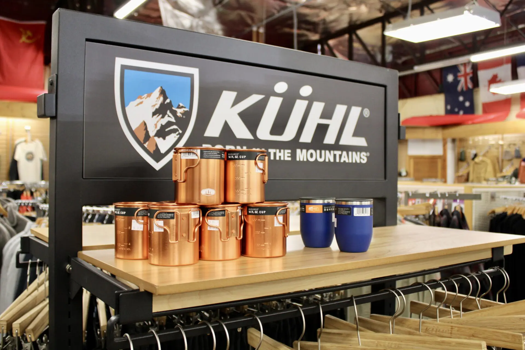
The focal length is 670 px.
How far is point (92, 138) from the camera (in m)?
1.35
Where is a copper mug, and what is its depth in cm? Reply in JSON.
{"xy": [174, 234], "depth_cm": 112.6}
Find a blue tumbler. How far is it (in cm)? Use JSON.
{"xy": [354, 224], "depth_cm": 126.7}
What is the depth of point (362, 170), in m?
1.78
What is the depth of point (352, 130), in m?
1.75
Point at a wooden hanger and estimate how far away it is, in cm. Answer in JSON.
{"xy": [387, 328], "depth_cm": 134.9}
